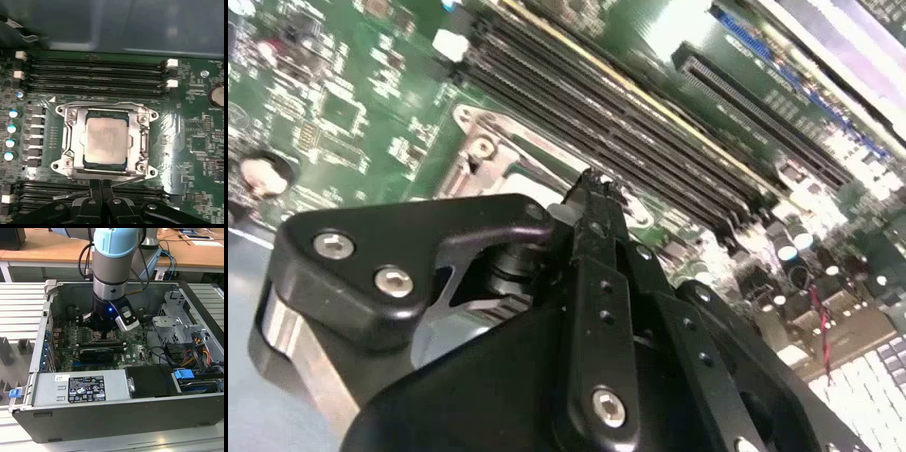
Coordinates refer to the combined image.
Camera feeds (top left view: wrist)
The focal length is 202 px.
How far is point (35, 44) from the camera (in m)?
0.206
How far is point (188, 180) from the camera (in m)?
0.192
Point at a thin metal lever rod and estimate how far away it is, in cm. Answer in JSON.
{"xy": [69, 195], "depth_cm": 18.6}
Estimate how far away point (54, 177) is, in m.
0.194
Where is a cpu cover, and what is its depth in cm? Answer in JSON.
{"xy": [72, 136], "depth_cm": 19.4}
